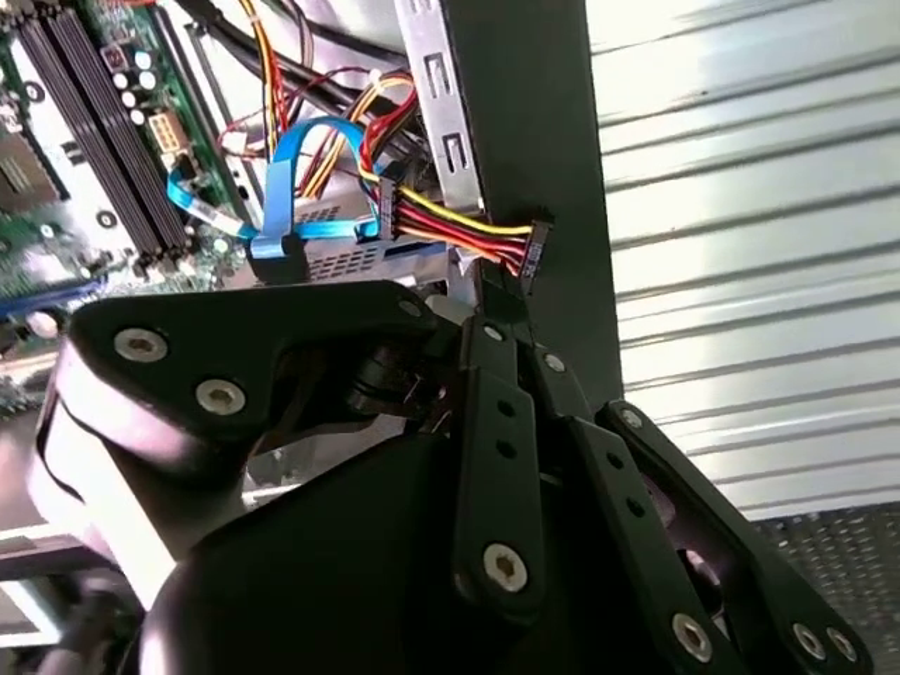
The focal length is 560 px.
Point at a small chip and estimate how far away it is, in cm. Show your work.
Pixel: (26, 183)
Edge pixels: (30, 145), (30, 210)
Size in pixels = 210 - 145 = 65 px
Actual size ≈ 4.0 cm
Distance from the camera = focal length * actual size / size in pixels = 560 * 4.0 / 65 = 34.5 cm
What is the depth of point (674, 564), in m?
0.077
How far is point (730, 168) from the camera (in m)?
0.339
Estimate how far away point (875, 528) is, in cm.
51.1
